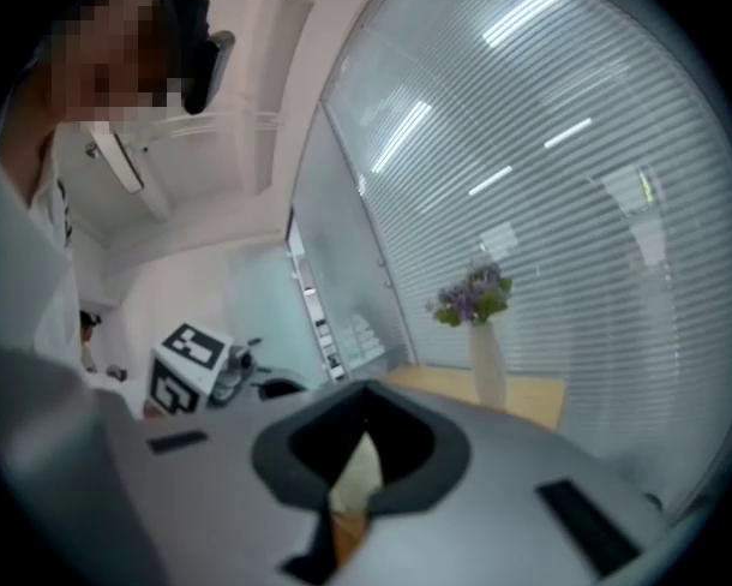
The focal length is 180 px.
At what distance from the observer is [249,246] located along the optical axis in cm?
229.3

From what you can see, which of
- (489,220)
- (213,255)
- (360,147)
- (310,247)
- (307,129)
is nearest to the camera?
(489,220)

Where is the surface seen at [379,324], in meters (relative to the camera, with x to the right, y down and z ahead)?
(0.071, 0.164, 0.919)

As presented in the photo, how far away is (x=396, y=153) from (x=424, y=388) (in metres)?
0.808

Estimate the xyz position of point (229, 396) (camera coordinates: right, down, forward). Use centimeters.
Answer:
(-12.5, 9.5, 12.9)

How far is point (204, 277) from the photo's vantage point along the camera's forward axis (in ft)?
6.484

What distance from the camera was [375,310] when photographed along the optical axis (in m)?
0.921

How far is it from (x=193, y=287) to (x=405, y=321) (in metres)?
2.755

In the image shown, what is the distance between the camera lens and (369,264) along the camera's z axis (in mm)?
861

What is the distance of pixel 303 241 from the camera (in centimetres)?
172.6

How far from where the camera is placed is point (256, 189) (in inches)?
97.87

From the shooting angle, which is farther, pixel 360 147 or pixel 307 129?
pixel 307 129

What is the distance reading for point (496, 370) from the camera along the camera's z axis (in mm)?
285

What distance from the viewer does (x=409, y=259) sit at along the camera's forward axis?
652 millimetres

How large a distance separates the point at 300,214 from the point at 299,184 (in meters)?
0.280

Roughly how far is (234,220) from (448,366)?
10.703 feet

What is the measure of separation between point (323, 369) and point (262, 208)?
8.956 feet

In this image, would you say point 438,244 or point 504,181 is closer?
point 504,181

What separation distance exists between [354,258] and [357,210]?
25.2 centimetres

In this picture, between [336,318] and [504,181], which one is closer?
[504,181]

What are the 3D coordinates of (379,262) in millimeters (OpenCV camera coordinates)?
(58, -129, 755)

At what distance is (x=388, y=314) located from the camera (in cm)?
83.1

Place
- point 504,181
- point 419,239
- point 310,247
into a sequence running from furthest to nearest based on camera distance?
point 310,247 > point 419,239 > point 504,181
